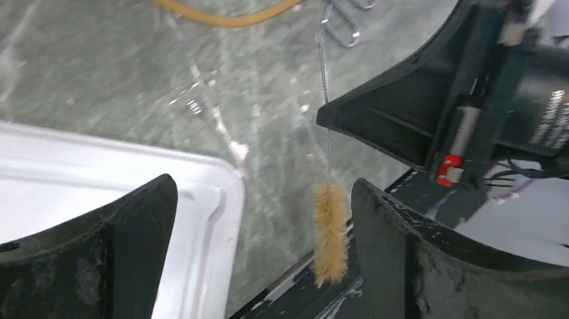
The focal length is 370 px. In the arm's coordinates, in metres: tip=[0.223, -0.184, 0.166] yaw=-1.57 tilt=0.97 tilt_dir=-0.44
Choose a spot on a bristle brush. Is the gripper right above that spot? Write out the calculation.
Bristle brush: pixel (330, 211)
Spot straight below the gripper: (165, 152)
Gap right in the picture ≈ 0.111 m
Gap up in the picture ≈ -0.045 m
Picture right, in the arm's axes = (cos(yaw), sin(yaw)) = (cos(-1.57), sin(-1.57)) = (0.001, -1.000)
Picture up, in the arm's axes = (-sin(yaw), cos(yaw)) = (1.000, 0.001)
Move = gap right · picture right + gap up · picture up = 0.111 · (0.001, -1.000) + (-0.045) · (1.000, 0.001) = (-0.045, -0.111) m
Goal = tip + move = (0.223, -0.184) + (-0.045, -0.111) = (0.178, -0.295) m
Length of the move = √((-0.045)² + (-0.111)²) = 0.120 m
Lined up (within 0.02 m)? 0.120 ≥ 0.02, so no
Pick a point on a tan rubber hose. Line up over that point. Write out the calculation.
Tan rubber hose: pixel (245, 20)
Spot straight below the gripper: (165, 152)
Gap right in the picture ≈ 0.069 m
Gap up in the picture ≈ 0.110 m
Picture right, in the arm's axes = (cos(yaw), sin(yaw)) = (cos(-1.57), sin(-1.57)) = (0.001, -1.000)
Picture up, in the arm's axes = (-sin(yaw), cos(yaw)) = (1.000, 0.001)
Move = gap right · picture right + gap up · picture up = 0.069 · (0.001, -1.000) + 0.110 · (1.000, 0.001) = (0.110, -0.069) m
Goal = tip + move = (0.223, -0.184) + (0.110, -0.069) = (0.333, -0.253) m
Length of the move = √(0.110² + (-0.069)²) = 0.130 m
Lined up already (within 0.02 m)? 0.130 ≥ 0.02, so no
